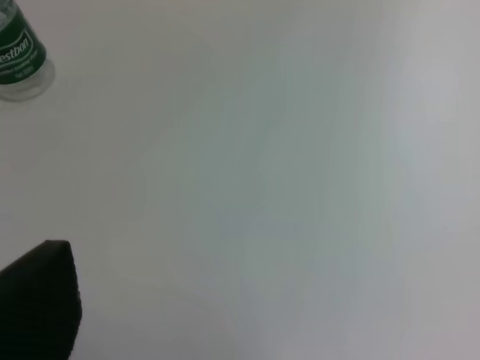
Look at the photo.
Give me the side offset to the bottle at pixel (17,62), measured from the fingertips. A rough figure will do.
0.18 meters to the left
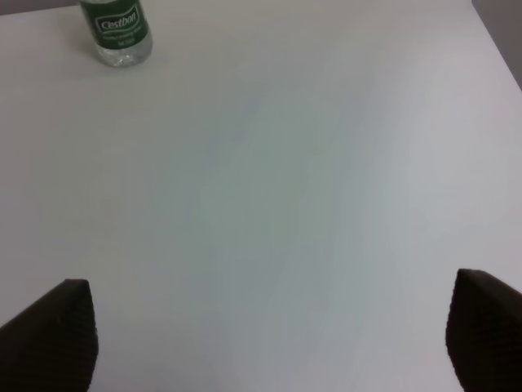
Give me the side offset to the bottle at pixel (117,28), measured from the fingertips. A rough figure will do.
0.12 meters to the left
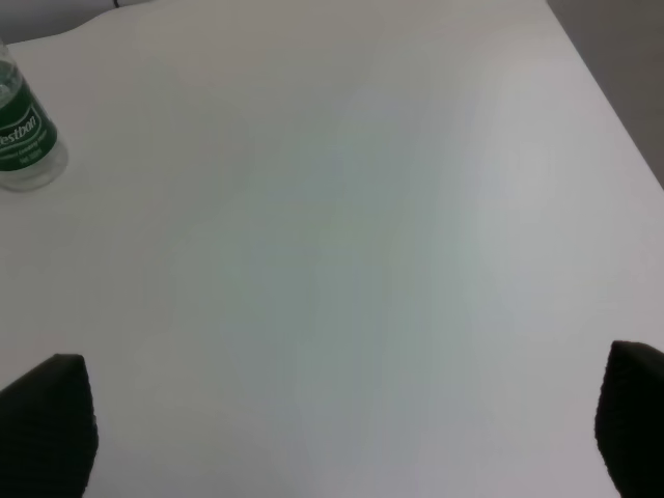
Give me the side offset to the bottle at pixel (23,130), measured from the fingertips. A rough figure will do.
0.18 meters to the left
